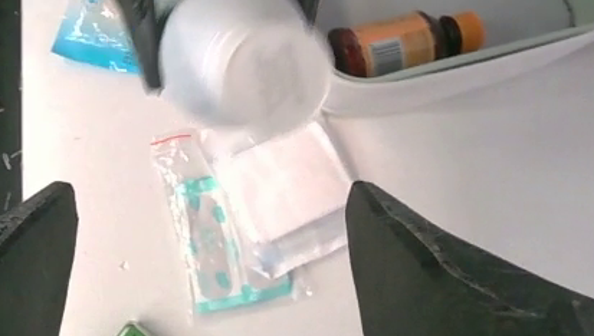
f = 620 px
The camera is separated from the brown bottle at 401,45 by 0.41m.
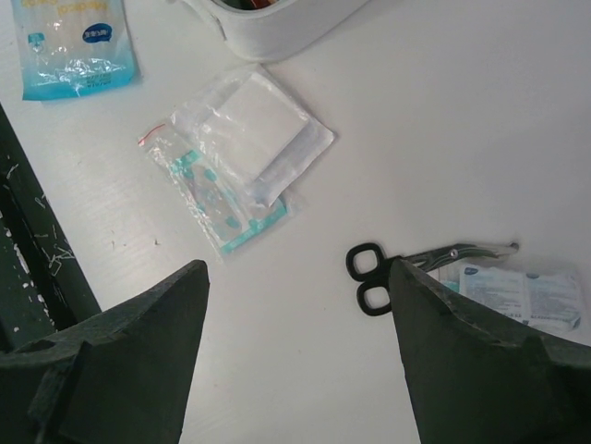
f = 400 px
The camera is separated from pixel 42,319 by 0.34m.
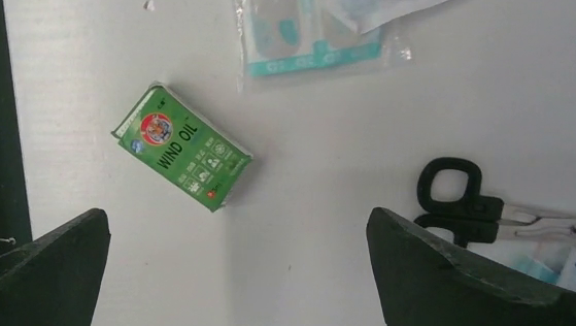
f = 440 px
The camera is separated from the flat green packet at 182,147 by 0.20m.
